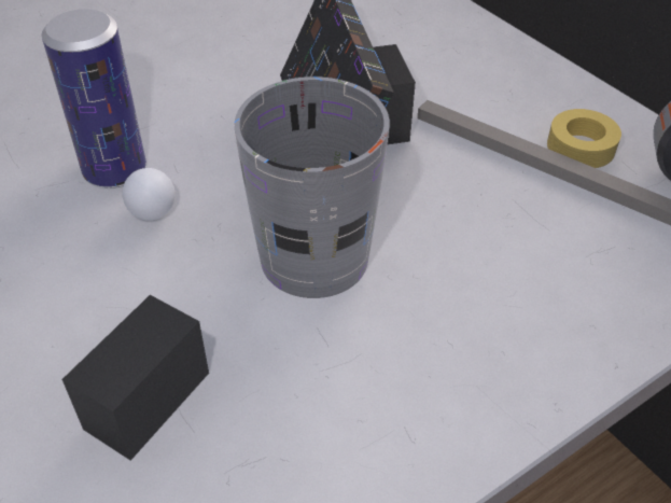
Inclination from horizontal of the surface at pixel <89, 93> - 90°
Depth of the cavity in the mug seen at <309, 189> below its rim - 117 millimetres
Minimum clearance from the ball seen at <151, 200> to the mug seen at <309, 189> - 74 millimetres
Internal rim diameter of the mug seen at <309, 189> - 91 millimetres
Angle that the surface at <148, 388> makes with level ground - 90°
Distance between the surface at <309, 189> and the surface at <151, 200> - 166 millimetres
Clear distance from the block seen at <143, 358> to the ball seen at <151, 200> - 114 millimetres
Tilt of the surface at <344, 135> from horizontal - 86°
